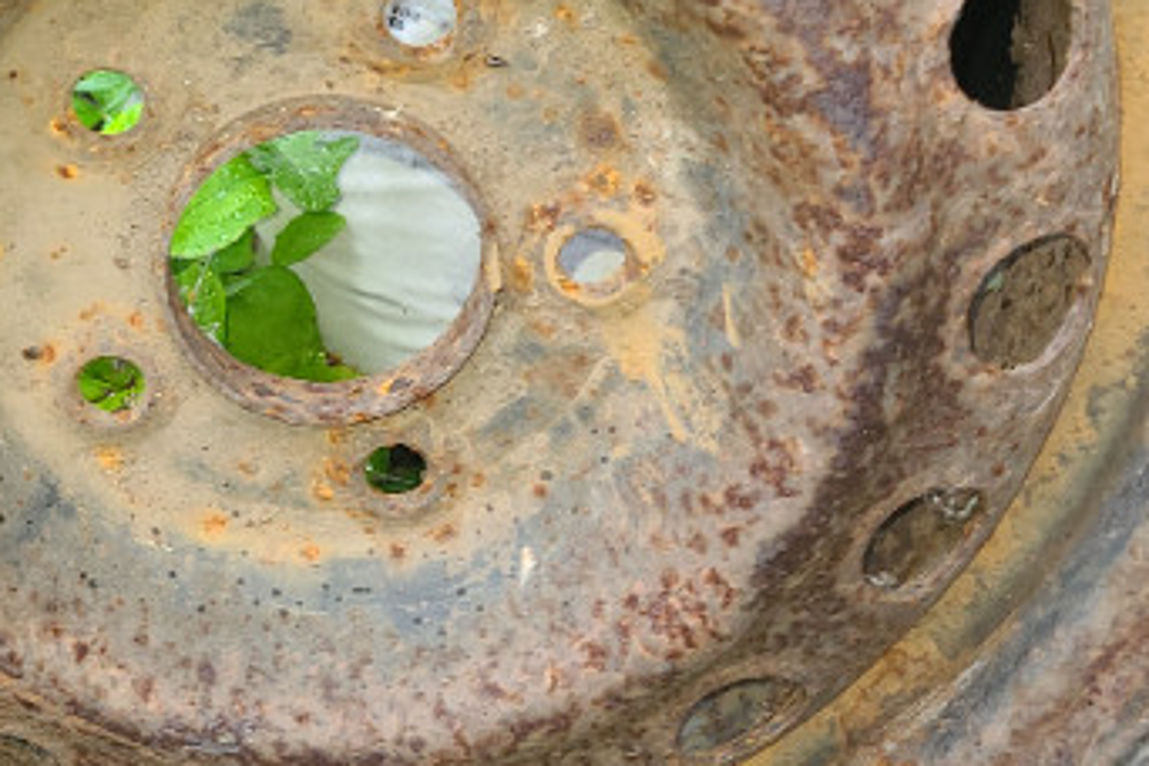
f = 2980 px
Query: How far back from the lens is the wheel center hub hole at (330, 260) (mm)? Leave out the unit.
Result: 705
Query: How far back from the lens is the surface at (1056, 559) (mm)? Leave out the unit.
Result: 512
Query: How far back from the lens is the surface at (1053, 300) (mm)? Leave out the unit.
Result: 501
